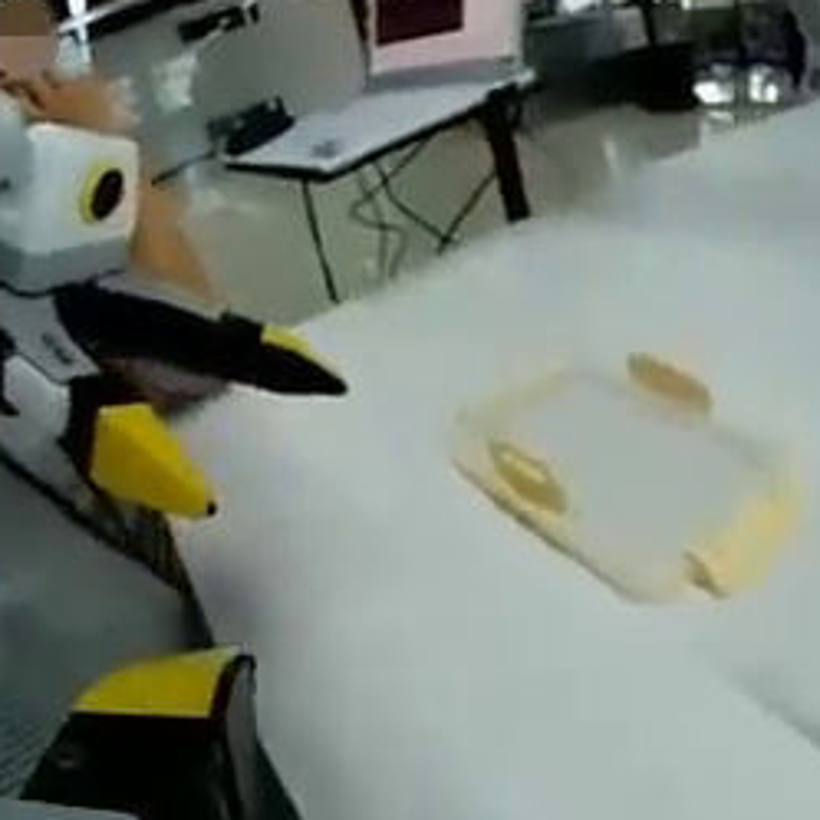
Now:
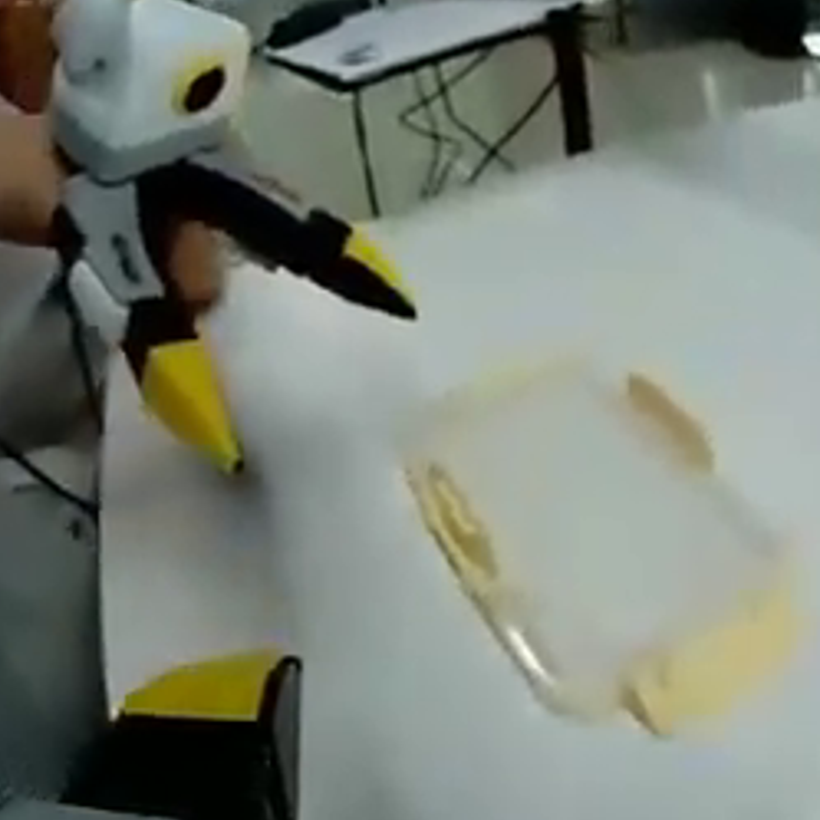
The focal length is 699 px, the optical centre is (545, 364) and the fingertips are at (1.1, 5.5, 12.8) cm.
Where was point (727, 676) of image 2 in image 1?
[762, 545]
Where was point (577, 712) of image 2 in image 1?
[651, 596]
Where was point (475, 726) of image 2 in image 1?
[575, 622]
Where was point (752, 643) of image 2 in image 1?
[775, 520]
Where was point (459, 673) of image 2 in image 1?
[546, 591]
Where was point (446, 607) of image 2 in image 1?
[524, 548]
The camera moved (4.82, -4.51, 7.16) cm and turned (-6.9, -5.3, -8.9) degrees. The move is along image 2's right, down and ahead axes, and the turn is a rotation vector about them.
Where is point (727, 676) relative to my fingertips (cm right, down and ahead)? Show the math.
Same point in image 1: (762, 545)
Lens distortion: too large to triangulate
Depth: about 21.3 cm
Right of the camera: about 6.1 cm
Down from the camera: about 10.5 cm
Offset = (right, down, depth) - fingertips = (6.1, 10.5, 21.3) - (1.1, 5.5, 12.8) = (5.0, 5.0, 8.5) cm
Between the fingers? no
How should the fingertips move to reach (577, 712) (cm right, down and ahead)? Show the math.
Same point in image 1: (651, 596)
Lens distortion: too large to triangulate
Depth: about 21.0 cm
Right of the camera: about 1.1 cm
Down from the camera: about 11.5 cm
Offset = (right, down, depth) - fingertips = (1.1, 11.5, 21.0) - (1.1, 5.5, 12.8) = (0.0, 6.0, 8.2) cm
Between the fingers? no
